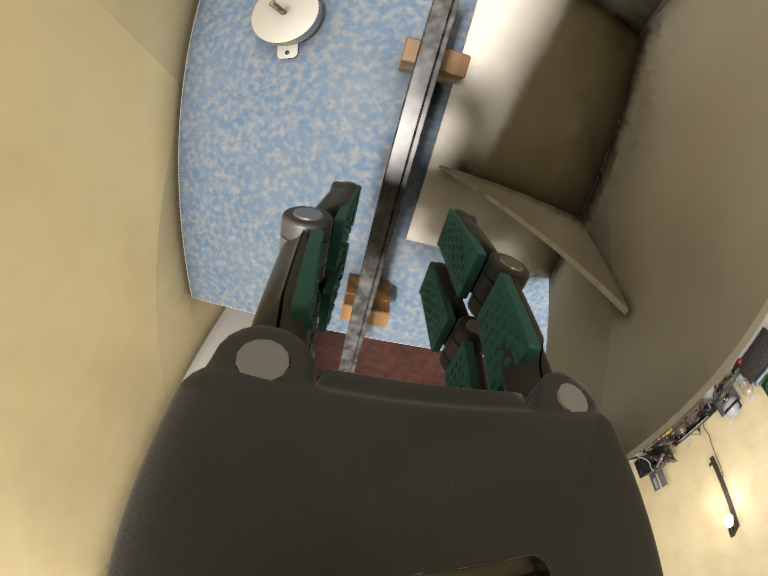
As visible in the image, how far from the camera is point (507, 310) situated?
7.4cm

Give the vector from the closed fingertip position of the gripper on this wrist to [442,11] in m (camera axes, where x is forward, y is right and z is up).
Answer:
(-0.031, 0.025, 0.128)

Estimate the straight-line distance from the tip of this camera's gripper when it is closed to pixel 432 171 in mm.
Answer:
171

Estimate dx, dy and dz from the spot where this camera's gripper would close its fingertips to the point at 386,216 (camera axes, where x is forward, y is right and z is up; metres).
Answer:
(0.038, -0.003, 0.029)

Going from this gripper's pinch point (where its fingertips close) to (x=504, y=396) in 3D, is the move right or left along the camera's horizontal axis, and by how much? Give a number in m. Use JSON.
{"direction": "right", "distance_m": 0.018}

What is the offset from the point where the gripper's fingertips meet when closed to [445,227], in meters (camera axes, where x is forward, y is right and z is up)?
(0.006, 0.025, 0.016)

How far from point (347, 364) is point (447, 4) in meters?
0.263

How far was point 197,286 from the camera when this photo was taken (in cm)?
34.6

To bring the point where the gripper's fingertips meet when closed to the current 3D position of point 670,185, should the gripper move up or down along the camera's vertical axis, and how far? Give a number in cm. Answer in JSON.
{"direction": "up", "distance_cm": 3.8}

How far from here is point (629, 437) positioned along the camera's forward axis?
0.195ft

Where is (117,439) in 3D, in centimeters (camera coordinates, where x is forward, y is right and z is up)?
(19.5, -29.9, -17.0)

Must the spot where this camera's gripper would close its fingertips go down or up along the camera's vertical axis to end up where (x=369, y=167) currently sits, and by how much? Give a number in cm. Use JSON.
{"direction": "up", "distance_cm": 10.3}

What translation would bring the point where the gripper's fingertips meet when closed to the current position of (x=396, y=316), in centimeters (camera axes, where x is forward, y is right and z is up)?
(23.9, 1.2, -4.9)

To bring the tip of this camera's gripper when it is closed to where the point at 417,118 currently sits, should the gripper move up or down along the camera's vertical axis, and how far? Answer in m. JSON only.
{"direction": "up", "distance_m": 0.076}

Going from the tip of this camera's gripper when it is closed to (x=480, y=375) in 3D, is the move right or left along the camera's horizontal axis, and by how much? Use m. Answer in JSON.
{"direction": "right", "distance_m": 0.028}

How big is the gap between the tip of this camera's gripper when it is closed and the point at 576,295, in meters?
0.157

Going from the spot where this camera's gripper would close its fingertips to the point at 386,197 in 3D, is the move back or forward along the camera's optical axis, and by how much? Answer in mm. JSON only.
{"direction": "forward", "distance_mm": 31}

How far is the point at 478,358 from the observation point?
0.096 meters
